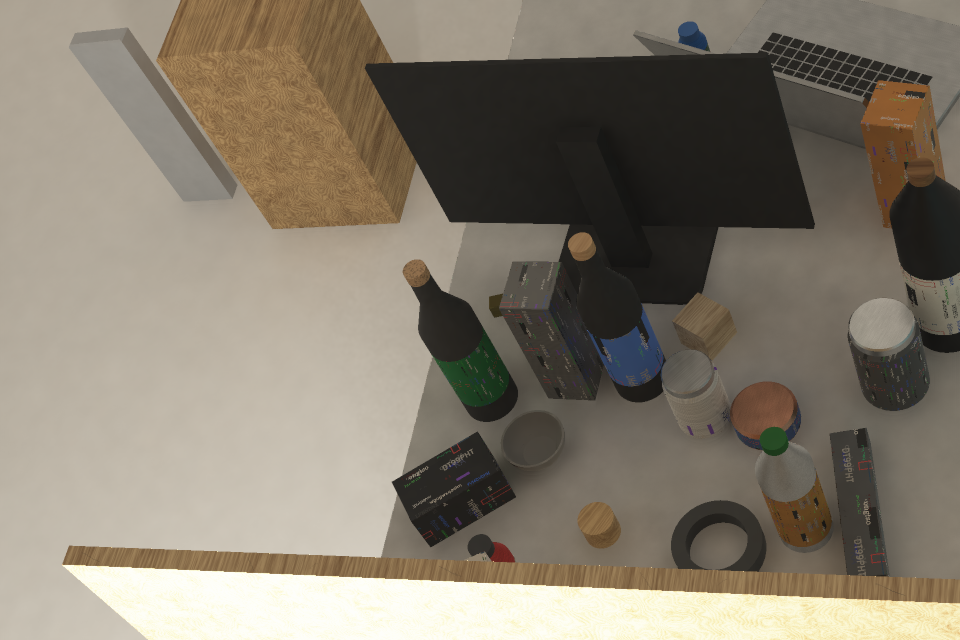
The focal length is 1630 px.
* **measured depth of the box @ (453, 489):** 7ft
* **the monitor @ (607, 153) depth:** 7ft
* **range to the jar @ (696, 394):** 7ft
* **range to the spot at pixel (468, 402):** 7ft
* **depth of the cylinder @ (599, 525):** 7ft
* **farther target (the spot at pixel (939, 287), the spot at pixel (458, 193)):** the spot at pixel (458, 193)
